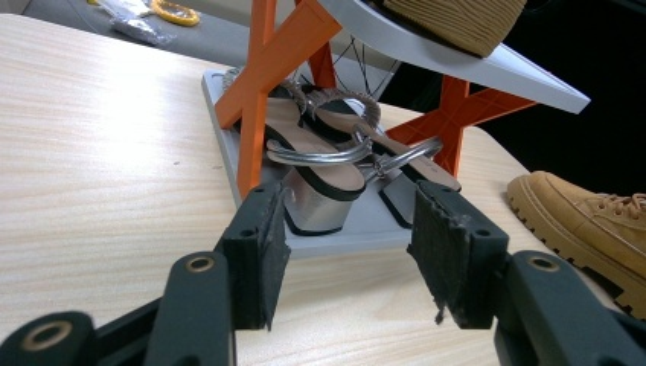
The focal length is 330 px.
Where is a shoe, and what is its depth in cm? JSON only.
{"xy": [588, 224], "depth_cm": 41.2}
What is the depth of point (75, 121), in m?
0.257
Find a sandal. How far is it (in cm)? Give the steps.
Pixel: (323, 182)
Edge pixels: (268, 157), (364, 157)
Size in pixels = 364 - 268 = 96 px
Real size: about 6.3 cm
Depth = focal length * real size / size in pixels = 330 * 6.3 / 96 = 21.7 cm
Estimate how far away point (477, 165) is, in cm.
55.2
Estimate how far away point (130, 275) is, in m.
0.191
